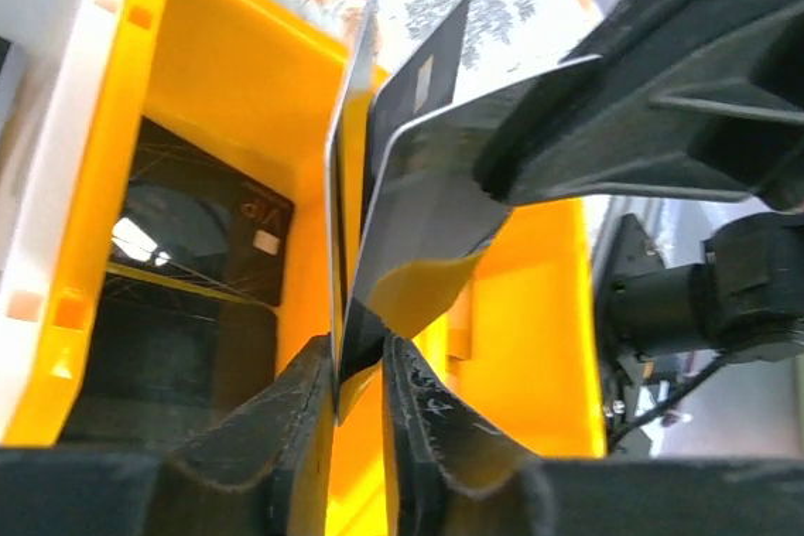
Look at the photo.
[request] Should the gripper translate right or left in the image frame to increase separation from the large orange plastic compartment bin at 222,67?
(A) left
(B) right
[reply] B
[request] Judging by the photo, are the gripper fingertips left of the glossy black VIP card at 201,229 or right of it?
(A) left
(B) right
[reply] B
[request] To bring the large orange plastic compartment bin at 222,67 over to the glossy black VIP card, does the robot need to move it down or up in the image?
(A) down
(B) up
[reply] A
